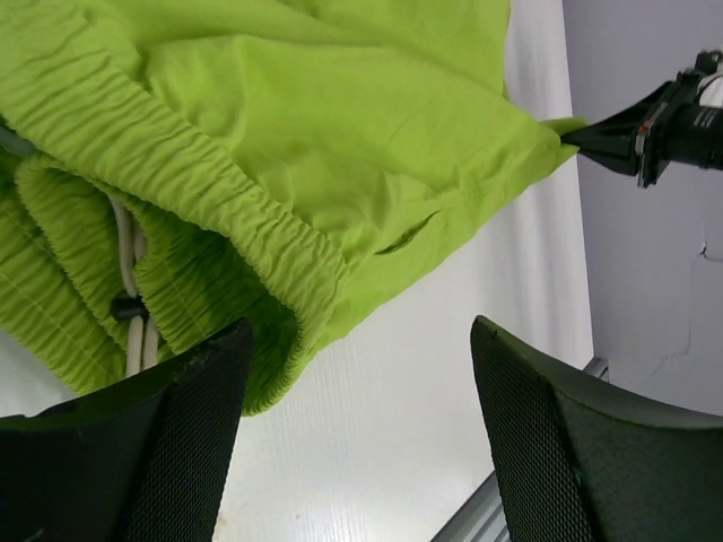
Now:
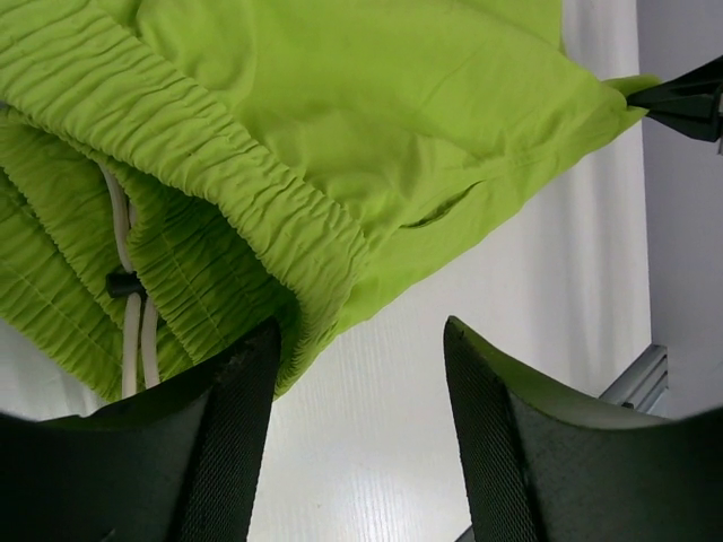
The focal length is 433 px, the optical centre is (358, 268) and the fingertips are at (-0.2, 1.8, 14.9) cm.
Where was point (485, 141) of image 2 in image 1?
[441, 175]
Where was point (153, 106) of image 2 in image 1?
[167, 152]
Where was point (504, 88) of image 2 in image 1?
[456, 129]
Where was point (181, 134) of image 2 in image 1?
[193, 177]
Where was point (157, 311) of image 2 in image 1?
[158, 332]
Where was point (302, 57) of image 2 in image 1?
[284, 104]
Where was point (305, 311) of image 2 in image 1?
[302, 327]
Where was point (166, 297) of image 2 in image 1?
[167, 319]
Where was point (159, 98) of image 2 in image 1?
[172, 145]
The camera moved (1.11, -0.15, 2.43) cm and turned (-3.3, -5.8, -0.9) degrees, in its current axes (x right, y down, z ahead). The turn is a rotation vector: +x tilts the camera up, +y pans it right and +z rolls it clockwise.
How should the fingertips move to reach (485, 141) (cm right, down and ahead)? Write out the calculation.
Same point in image 1: (441, 175)
Lens distortion: small
With the camera's turn undone = (441, 175) rotated by (3.3, 5.8, 0.9) degrees = (491, 148)
Shift in y = 148 - 141 = 7 px, too small to triangulate
Depth ≈ 31.3 cm
Right of the camera = (x - centre x) * depth / focal length = (485 - 358) * 31.3 / 433 = 9.2 cm
Down from the camera = (y - centre y) * depth / focal length = (141 - 268) * 31.3 / 433 = -9.2 cm
Offset = (right, down, depth) - fingertips = (9.2, -9.2, 31.3) - (-0.2, 1.8, 14.9) = (9.4, -11.0, 16.4) cm
Between the fingers? no
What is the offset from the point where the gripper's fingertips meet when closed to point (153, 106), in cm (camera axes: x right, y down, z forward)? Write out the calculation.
Same point in image 1: (167, 152)
Lens distortion: small
With the camera's turn undone = (167, 152) rotated by (3.3, 5.8, 0.9) degrees = (217, 127)
Shift in x = 217 - 153 = 64 px
Pixels from centre = 217 - 358 = -141 px
Depth = (focal length * move right - pixels from centre * move ahead) / shift = (433 * 1.11 - (-141) * 2.43) / 64 = (480.63 - (-342.63)) / 64 = 823.26 / 64 = 12.9 cm
Right of the camera = (x - centre x) * depth / focal length = (153 - 358) * 12.9 / 433 = -6.1 cm
Down from the camera = (y - centre y) * depth / focal length = (106 - 268) * 12.9 / 433 = -4.8 cm
Offset = (right, down, depth) - fingertips = (-6.1, -4.8, 12.9) - (-0.2, 1.8, 14.9) = (-5.9, -6.6, -2.0) cm
Between the fingers? no
